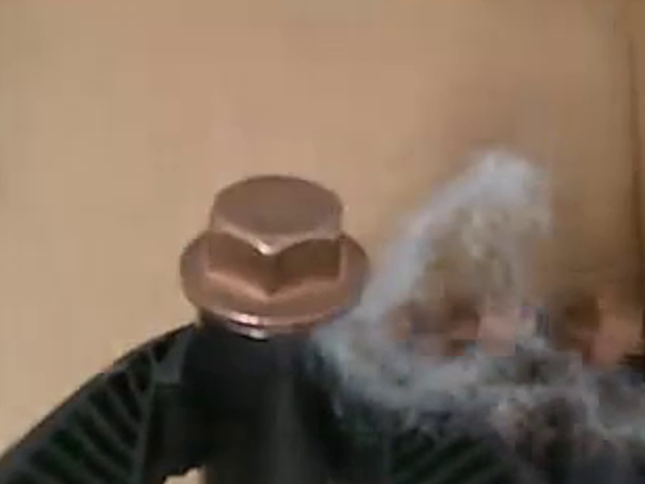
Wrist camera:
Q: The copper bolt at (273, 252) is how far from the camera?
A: 0.10m
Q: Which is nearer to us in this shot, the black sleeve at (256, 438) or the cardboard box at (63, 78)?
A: the black sleeve
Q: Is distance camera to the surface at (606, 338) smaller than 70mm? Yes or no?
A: no
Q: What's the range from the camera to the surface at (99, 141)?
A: 0.19m
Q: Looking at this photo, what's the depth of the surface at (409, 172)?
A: 0.19m
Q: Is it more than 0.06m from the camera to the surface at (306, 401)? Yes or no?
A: yes
